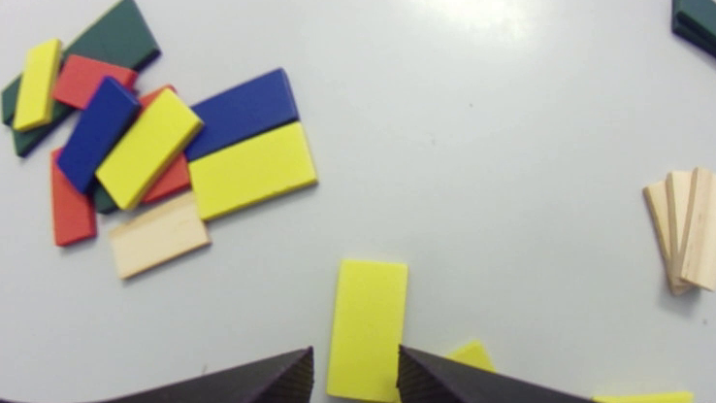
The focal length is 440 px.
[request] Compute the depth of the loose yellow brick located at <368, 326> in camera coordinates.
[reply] Close to 13 cm.
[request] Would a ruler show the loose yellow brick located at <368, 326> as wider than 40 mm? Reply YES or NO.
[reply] NO
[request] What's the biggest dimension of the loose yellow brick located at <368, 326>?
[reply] I'd guess 4 cm.
